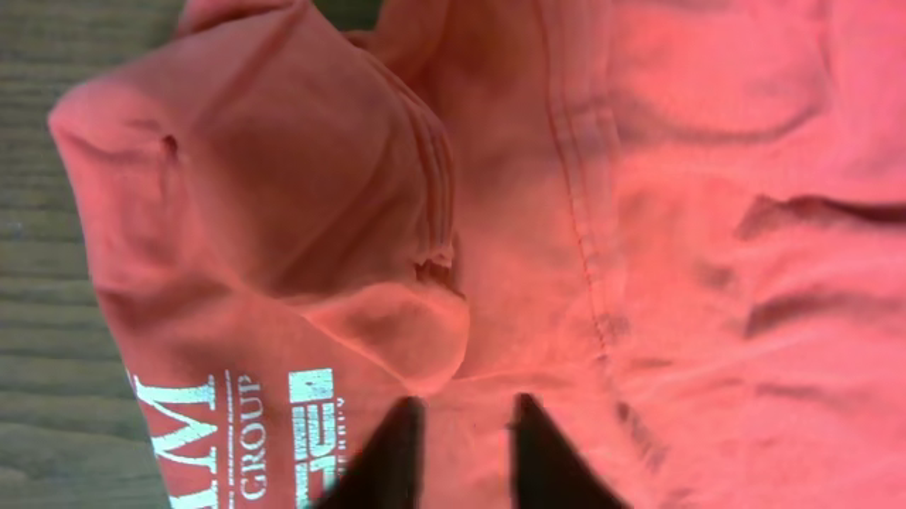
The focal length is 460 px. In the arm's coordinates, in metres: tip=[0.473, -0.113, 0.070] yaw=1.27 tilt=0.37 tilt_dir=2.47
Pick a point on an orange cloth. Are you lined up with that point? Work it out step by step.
Orange cloth: pixel (668, 219)
Where the gripper would land: (427, 324)
Offset right in the image ~ 0.092 m
Offset up in the image ~ 0.039 m
Image right, in the arm's axes = (cos(yaw), sin(yaw)) = (cos(1.27), sin(1.27)) = (0.296, 0.955)
Image up, in the arm's axes = (-sin(yaw), cos(yaw)) = (-0.955, 0.296)
Move = offset right * image right + offset up * image up = 0.092 * (0.296, 0.955) + 0.039 * (-0.955, 0.296) = (-0.010, 0.099) m
New position = tip + move = (0.473, -0.113) + (-0.010, 0.099) = (0.463, -0.014) m
Distance to move = sqrt((-0.010)**2 + 0.099**2) = 0.100 m
Lined up (within 0.02 m)? 0.100 >= 0.02, so no
